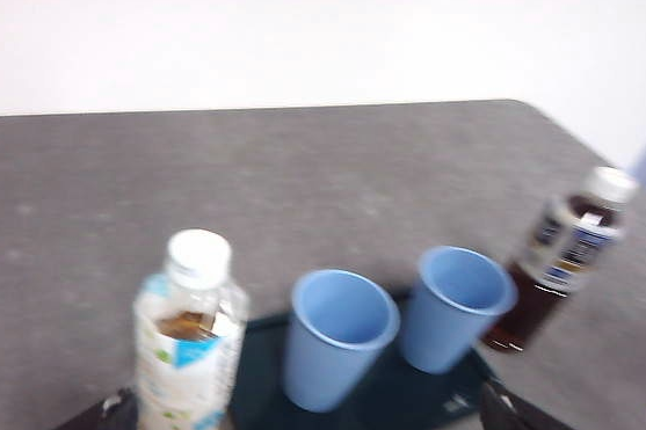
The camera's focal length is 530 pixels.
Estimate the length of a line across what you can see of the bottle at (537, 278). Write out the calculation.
Physical size ≈ 20.8 cm
Edge pixels: (486, 344), (622, 172)
Size in pixels = √((622 - 486)² + (344 - 172)²) = 219 px
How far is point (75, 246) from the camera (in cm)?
53.4
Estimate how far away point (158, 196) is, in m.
0.61
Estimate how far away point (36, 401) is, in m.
0.41
